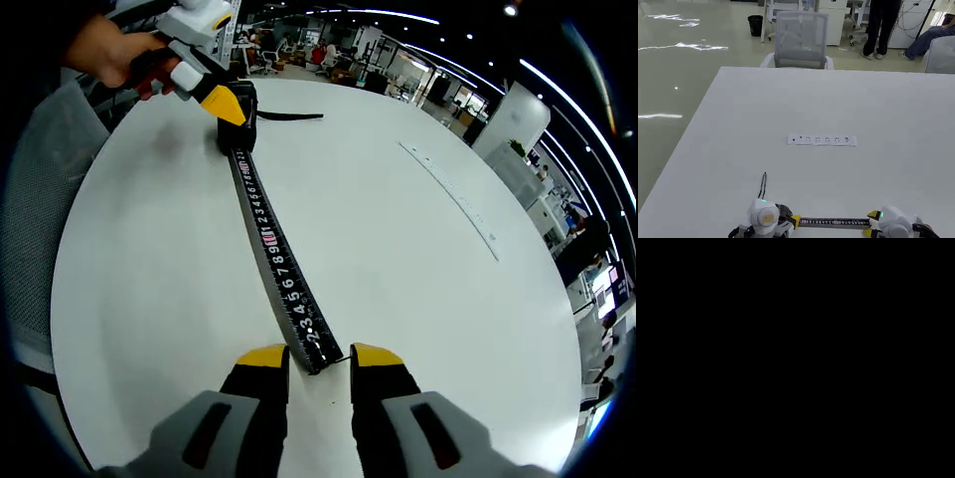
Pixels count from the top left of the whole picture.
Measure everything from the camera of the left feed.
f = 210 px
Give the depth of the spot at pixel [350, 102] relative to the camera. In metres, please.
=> 0.475
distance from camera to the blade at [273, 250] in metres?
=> 0.154
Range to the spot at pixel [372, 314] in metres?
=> 0.155
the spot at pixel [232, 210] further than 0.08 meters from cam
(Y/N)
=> Y
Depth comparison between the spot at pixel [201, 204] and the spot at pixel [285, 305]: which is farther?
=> spot at pixel [201, 204]
